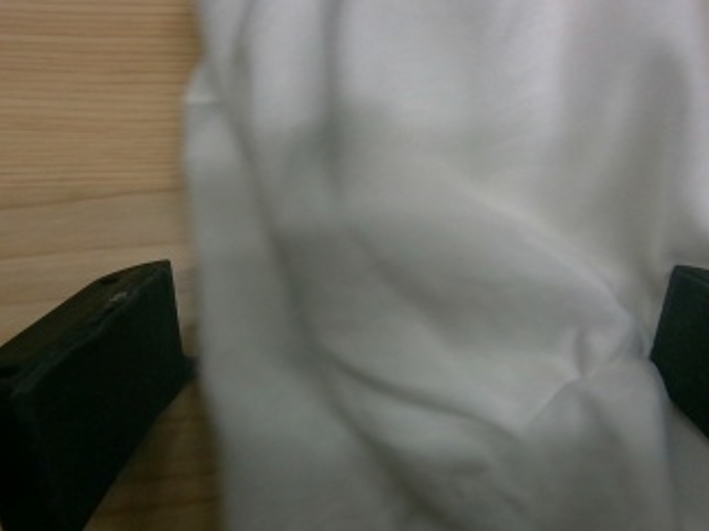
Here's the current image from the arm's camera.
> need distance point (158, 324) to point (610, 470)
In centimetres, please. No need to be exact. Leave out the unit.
8
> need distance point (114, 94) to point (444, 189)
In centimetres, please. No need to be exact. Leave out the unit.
9
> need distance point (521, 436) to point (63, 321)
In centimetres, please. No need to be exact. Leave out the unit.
8
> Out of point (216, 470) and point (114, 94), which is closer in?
point (216, 470)
